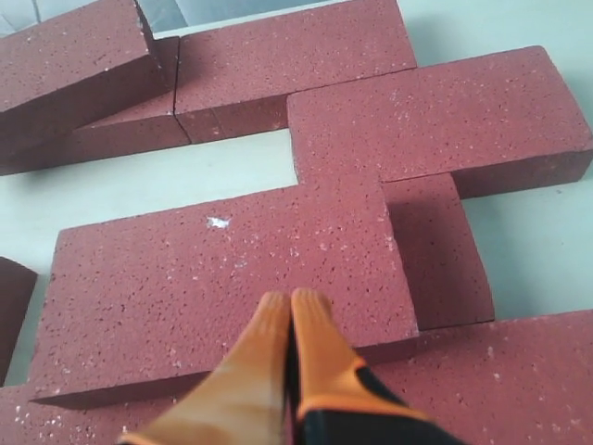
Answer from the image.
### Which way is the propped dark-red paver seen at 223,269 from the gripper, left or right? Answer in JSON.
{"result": "left"}

